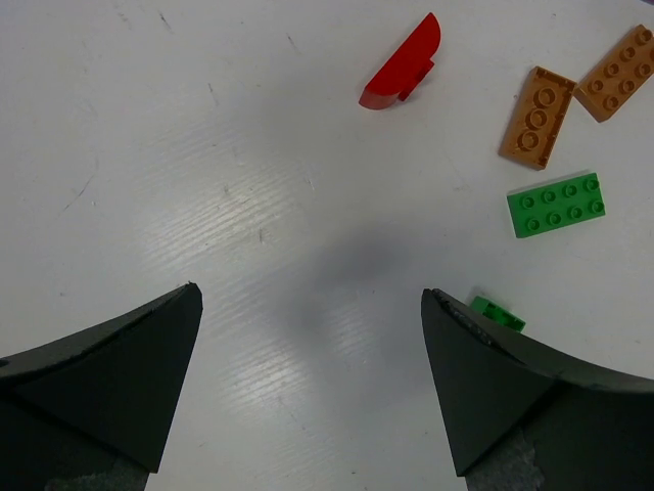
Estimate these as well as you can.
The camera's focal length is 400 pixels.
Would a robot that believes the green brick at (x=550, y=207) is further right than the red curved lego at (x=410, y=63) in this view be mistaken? No
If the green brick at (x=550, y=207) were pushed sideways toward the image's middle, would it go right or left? Left
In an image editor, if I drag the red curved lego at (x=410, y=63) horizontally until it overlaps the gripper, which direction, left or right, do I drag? Left
